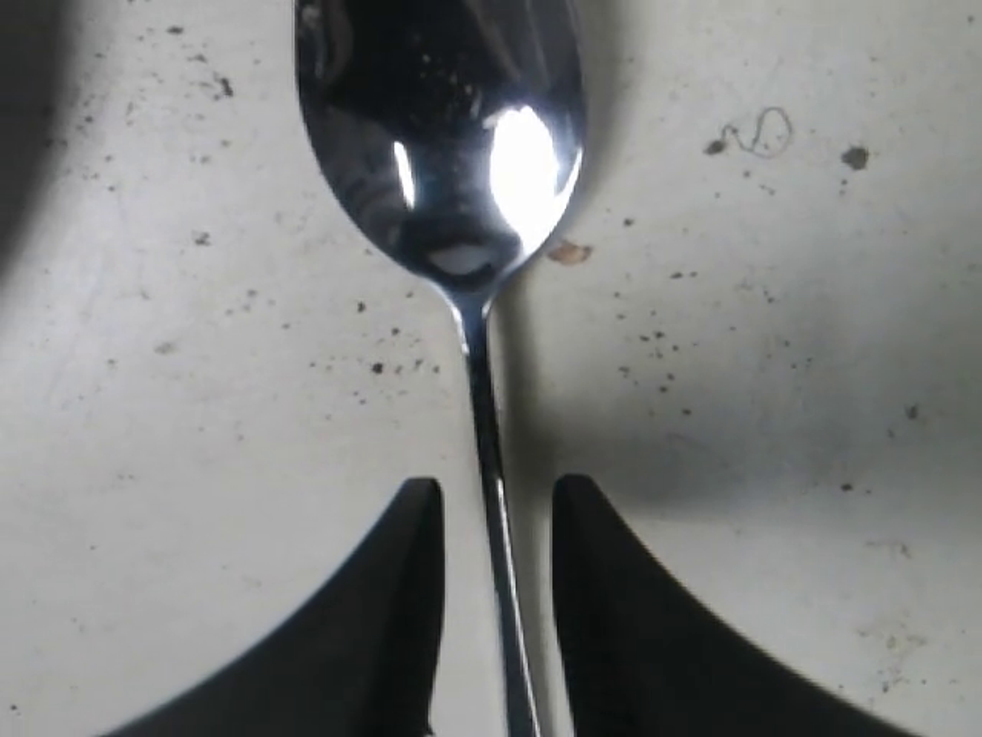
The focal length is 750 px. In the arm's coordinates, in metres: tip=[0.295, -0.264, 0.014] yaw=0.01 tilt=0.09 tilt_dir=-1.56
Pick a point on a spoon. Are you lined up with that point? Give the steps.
Spoon: at (445, 108)
Going straight down, the gripper lands at: (497, 486)
Offset right in the image ≈ -0.007 m
Offset up in the image ≈ 0.064 m
Image right, in the arm's axes = (cos(yaw), sin(yaw)) = (cos(0.01), sin(0.01)) = (1.000, 0.010)
Image up, in the arm's axes = (-sin(yaw), cos(yaw)) = (-0.010, 1.000)
Move = offset right · image right + offset up · image up = -0.007 · (1.000, 0.010) + 0.064 · (-0.010, 1.000) = (-0.008, 0.064) m
Goal = tip + move = (0.295, -0.264) + (-0.008, 0.064) = (0.287, -0.200) m
Distance to move = √((-0.008)² + 0.064²) = 0.064 m
Lined up (within 0.02 m)? 0.064 ≥ 0.02, so no
